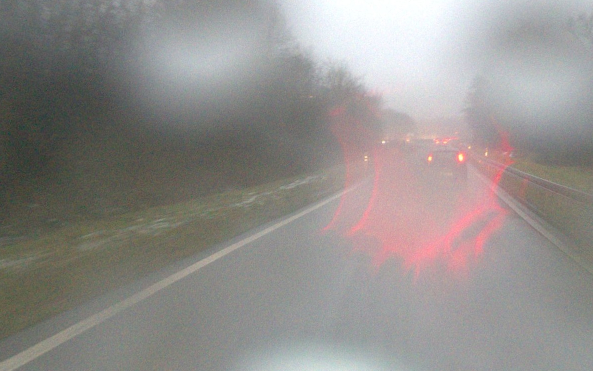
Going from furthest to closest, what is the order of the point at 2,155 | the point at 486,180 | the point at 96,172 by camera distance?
the point at 486,180, the point at 96,172, the point at 2,155

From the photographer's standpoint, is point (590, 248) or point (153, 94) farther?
point (153, 94)

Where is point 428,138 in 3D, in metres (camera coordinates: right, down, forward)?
(4.87, -1.66, 29.46)

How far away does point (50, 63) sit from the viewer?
22.3 metres

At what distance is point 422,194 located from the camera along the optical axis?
29331 millimetres

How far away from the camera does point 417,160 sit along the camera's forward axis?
96.9 ft

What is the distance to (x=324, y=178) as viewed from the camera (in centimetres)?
3599

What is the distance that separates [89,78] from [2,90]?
185 inches

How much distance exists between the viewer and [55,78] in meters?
22.4

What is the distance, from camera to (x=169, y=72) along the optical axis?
29.6 metres

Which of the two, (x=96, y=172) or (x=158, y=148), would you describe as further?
(x=158, y=148)

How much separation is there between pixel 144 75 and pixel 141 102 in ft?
8.99

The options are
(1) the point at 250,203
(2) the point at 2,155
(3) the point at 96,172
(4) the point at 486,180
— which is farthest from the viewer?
(4) the point at 486,180

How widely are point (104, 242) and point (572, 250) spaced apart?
24.9 ft

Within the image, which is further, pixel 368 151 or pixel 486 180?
pixel 368 151

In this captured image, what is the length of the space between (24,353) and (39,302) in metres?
1.81

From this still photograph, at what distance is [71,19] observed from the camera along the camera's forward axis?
2129 cm

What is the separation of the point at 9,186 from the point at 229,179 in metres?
16.7

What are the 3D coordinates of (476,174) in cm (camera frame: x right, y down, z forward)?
(656, -36, 2913)

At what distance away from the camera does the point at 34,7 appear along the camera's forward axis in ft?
74.1

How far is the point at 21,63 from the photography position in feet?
67.9

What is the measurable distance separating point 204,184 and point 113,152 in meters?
4.00

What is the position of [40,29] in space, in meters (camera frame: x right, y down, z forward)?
(-7.45, -4.35, 23.82)
